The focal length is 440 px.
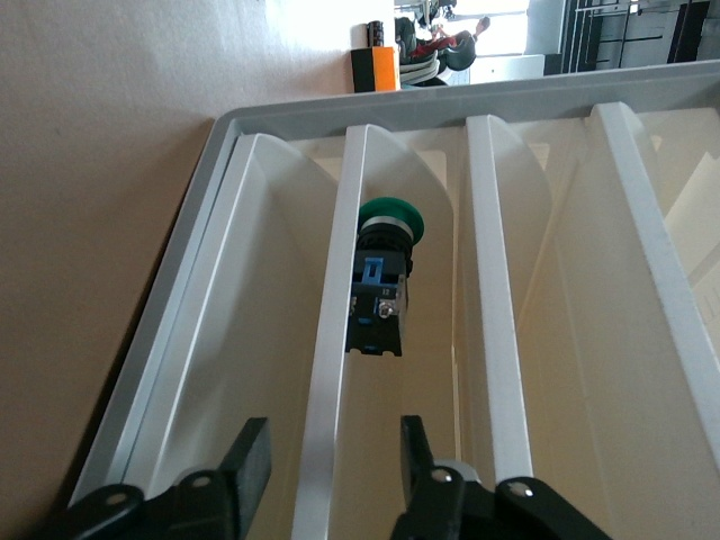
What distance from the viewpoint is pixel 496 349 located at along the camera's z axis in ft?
0.54

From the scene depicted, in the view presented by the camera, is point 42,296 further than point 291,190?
No

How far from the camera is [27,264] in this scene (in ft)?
0.46

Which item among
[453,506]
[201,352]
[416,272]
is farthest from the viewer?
[416,272]

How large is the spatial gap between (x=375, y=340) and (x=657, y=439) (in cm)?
11.7

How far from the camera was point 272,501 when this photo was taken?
0.850ft

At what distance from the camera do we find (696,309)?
0.16 meters

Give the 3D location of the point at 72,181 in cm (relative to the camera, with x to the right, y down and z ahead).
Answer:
(-10.5, -3.4, 15.6)

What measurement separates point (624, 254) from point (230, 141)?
21.3 centimetres

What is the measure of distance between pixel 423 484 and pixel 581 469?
0.17 metres

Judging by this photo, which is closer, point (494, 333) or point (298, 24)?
point (494, 333)

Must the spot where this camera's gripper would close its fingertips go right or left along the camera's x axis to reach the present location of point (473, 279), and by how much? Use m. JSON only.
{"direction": "right", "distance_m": 0.060}

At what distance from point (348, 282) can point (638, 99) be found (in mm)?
186

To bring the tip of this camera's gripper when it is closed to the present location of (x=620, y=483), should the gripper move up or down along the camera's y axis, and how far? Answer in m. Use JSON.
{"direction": "down", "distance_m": 0.031}

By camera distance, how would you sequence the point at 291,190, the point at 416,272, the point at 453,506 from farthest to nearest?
the point at 416,272 > the point at 291,190 > the point at 453,506

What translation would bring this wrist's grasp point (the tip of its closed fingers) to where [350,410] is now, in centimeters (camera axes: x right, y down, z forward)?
(0.4, 0.8, 6.3)

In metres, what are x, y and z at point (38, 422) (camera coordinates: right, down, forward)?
(-0.107, 0.049, 0.143)

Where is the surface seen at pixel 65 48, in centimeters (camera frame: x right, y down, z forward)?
(-10.5, -8.0, 15.3)

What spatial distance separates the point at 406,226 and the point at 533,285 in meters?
0.16

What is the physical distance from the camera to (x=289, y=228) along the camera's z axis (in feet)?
0.98

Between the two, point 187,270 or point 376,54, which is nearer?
point 187,270

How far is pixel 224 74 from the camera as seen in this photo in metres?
0.27

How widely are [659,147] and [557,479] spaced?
20.9 cm

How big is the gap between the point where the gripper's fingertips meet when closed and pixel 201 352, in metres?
0.07

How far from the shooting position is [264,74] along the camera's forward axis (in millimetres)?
330

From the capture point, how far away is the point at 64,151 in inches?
6.01

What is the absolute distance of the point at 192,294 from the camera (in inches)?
7.75
